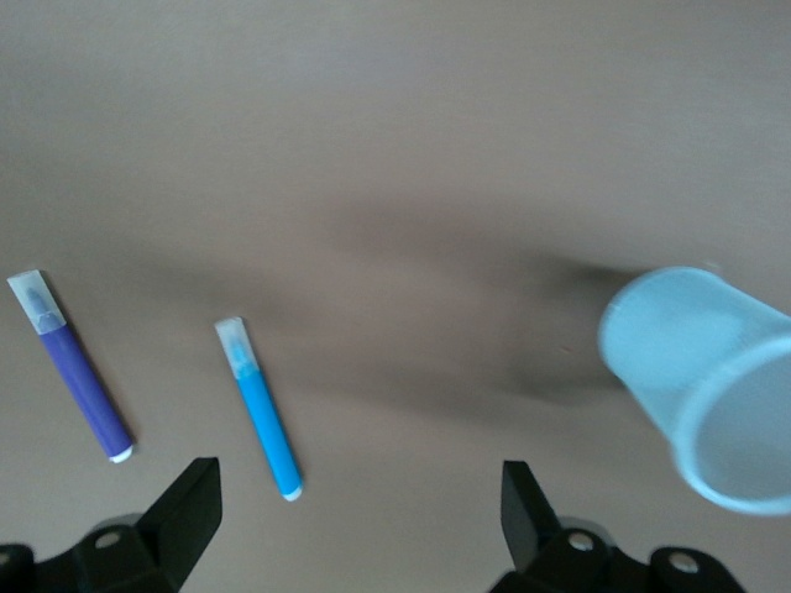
In the gripper frame, how far must I translate up or down so I'm aligned with the blue marker at (231, 332)? Give it in cm.
2.5 up
Which direction and how far sideways to align the fingertips with the blue marker at (231, 332)? Give it in cm.
8.7 left
The blue marker at (231, 332): how far in front of the fingers, along the direction the hand points? Give it in cm. Just the number.
12.4
